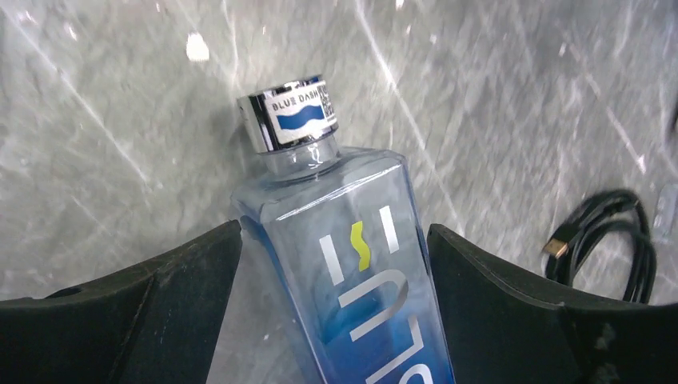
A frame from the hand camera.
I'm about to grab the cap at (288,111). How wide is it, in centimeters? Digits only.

2.1

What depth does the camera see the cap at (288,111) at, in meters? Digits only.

0.117

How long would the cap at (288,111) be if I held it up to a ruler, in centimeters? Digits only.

3.2

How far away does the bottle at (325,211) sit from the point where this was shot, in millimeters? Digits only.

116

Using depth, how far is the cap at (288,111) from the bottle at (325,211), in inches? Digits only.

1.4

